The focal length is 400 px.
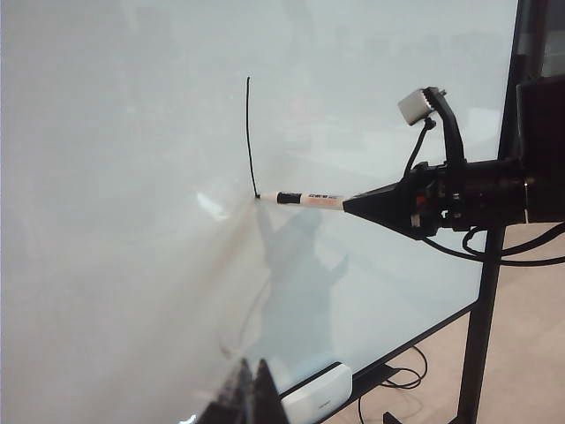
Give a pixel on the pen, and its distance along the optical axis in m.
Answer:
[305,200], 0.441 m

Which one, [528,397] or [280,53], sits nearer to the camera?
[280,53]

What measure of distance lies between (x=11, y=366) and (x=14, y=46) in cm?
27.5

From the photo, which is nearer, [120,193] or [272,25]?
[120,193]

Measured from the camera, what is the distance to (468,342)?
908 millimetres

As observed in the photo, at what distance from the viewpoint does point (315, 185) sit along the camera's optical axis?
0.51 meters

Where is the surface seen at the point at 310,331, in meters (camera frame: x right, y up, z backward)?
(0.029, -0.170, -0.575)

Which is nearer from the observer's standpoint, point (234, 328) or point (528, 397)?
point (234, 328)

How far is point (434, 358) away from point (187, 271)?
1448 millimetres

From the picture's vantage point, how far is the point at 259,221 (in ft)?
1.55

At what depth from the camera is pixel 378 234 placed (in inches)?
23.66

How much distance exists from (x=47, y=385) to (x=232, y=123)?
31.4 centimetres

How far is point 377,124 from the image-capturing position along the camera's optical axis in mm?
538

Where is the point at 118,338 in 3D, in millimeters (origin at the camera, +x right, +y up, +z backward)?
(-176, -129, -414)

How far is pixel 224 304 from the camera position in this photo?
18.79 inches

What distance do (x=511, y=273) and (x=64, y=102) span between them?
2.28m

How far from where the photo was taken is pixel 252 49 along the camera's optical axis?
16.17 inches

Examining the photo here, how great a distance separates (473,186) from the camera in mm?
336
